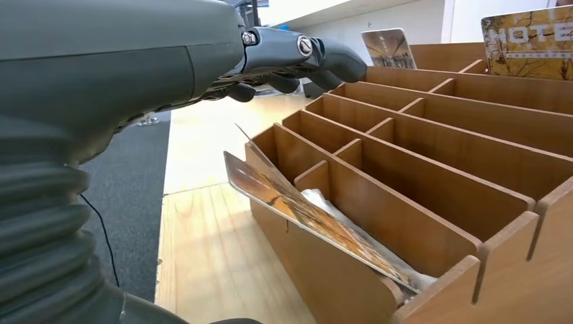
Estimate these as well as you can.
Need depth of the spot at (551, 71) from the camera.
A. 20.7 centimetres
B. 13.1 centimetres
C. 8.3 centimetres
B
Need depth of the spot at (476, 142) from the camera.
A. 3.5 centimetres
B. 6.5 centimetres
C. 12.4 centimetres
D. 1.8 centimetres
C
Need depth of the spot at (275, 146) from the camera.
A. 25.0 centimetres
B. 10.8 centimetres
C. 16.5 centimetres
A
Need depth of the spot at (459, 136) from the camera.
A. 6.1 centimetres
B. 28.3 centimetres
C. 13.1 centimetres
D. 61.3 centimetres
C
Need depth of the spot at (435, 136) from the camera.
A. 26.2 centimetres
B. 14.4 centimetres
B
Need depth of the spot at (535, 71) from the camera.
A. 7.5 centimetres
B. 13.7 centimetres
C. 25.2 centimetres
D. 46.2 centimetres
B
